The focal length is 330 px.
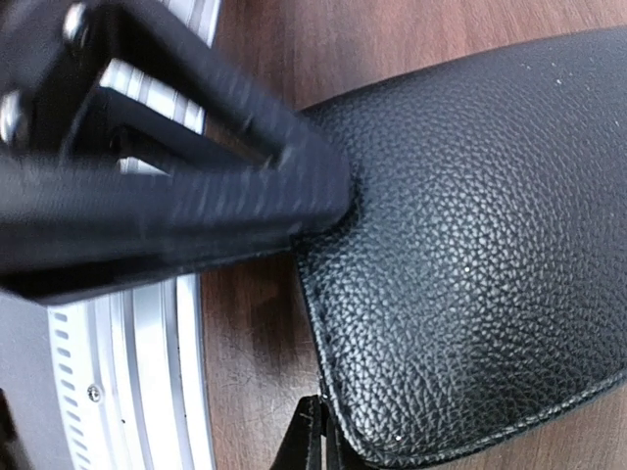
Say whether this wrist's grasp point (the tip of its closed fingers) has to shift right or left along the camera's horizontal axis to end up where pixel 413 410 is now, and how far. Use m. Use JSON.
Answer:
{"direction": "right", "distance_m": 0.020}

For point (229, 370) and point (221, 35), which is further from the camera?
point (221, 35)

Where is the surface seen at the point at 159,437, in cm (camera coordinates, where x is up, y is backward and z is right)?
(-10.5, -13.6, -8.2)

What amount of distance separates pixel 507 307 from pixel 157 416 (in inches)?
6.37

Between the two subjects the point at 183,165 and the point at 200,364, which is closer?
the point at 183,165

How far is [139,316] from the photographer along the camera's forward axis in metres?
0.143

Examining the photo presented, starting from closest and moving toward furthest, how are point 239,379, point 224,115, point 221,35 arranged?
point 224,115 < point 239,379 < point 221,35

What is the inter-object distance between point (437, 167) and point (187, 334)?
122 mm

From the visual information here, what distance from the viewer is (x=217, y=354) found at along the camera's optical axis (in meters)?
0.131

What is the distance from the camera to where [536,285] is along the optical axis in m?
0.066

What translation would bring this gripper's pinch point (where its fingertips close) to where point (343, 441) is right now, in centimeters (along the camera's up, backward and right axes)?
(0.7, 2.7, 0.4)

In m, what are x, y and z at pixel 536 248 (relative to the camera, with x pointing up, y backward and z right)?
(-0.004, -0.068, 0.052)

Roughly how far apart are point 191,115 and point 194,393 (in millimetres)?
132

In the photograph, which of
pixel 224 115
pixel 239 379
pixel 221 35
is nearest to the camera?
pixel 224 115

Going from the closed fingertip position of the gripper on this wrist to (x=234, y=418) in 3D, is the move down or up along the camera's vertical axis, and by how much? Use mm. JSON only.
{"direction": "down", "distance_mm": 26}

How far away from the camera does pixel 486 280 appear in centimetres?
6.9

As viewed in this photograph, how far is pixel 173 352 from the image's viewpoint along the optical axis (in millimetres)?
137

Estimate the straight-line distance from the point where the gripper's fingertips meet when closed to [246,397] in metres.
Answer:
0.049

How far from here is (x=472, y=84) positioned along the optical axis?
0.266 feet

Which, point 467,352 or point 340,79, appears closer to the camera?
point 467,352

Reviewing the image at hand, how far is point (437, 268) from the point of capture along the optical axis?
0.235 ft

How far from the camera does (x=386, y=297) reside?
0.073 meters

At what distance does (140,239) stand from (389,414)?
0.202ft

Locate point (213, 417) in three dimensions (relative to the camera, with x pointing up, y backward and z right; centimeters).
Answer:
(-8.3, -12.9, -4.8)

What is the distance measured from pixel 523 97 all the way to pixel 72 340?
0.807ft

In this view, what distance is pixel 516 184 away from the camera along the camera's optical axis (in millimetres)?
72

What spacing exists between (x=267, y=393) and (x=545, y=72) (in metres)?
0.154
